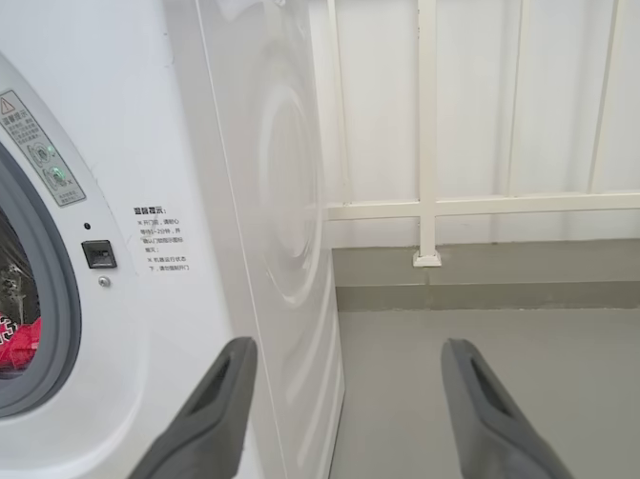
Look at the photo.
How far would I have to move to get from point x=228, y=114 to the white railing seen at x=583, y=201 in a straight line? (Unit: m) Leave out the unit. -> 1.15
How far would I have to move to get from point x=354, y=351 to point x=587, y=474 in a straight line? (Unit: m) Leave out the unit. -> 0.55
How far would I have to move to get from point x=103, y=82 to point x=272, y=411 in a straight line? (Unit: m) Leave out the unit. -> 0.31
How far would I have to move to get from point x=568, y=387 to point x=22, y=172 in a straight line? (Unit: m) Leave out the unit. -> 0.95
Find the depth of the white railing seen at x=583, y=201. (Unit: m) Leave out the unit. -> 1.24
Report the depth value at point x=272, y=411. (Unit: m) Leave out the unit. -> 0.44
